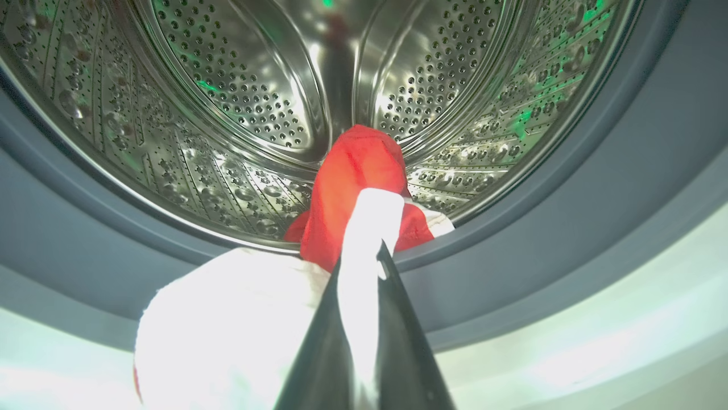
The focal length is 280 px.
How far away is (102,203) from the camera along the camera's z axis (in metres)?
0.161

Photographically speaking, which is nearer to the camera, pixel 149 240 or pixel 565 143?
pixel 565 143

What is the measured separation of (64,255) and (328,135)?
322 millimetres

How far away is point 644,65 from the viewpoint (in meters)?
0.094

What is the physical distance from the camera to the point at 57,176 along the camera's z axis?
14.8cm

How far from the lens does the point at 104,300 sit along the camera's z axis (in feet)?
0.457

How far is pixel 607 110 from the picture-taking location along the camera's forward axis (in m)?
0.107

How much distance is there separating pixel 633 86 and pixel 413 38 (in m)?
0.321

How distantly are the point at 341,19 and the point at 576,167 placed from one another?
34.2cm

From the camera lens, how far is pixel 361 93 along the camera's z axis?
1.277 feet

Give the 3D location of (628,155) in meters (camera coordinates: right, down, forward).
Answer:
(0.102, -0.027, 0.104)

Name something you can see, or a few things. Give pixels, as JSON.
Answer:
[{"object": "clothes", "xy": [353, 171]}, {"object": "steel drum", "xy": [227, 85]}]

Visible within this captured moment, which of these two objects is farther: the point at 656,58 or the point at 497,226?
the point at 497,226

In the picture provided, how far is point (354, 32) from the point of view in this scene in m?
0.351

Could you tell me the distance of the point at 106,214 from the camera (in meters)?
0.161

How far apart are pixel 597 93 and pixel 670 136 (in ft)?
0.104

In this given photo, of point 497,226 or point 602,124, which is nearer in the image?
point 602,124

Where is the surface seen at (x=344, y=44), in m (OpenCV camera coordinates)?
(-0.026, -0.235, 0.358)
